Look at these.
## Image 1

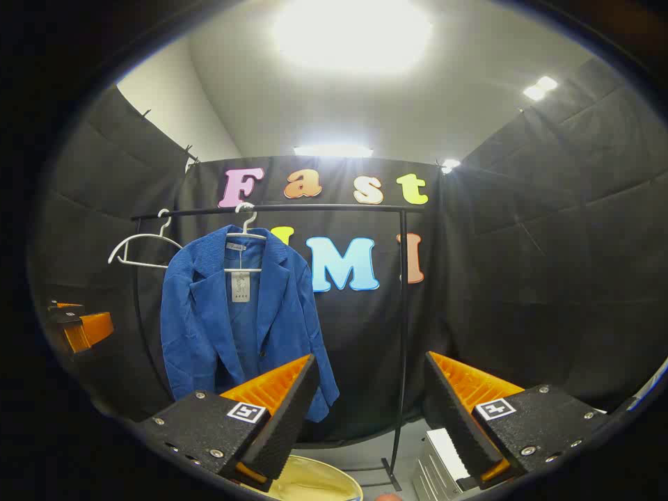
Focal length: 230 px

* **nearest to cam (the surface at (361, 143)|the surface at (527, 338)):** the surface at (527, 338)
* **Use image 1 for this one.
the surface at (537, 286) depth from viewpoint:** 526 mm
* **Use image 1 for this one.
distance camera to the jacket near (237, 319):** 504 mm
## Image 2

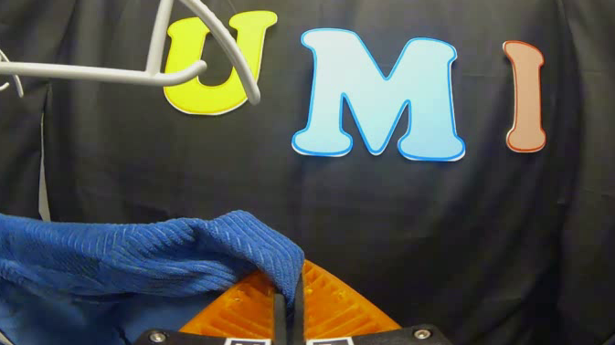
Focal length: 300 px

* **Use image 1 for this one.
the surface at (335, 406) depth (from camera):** 894 mm
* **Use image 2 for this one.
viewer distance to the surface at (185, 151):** 619 mm
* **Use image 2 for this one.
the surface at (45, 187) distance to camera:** 672 mm
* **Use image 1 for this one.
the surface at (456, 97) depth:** 1632 mm
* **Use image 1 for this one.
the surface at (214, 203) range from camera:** 1185 mm
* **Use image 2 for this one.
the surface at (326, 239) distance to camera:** 592 mm
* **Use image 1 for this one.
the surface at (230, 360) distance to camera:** 413 mm
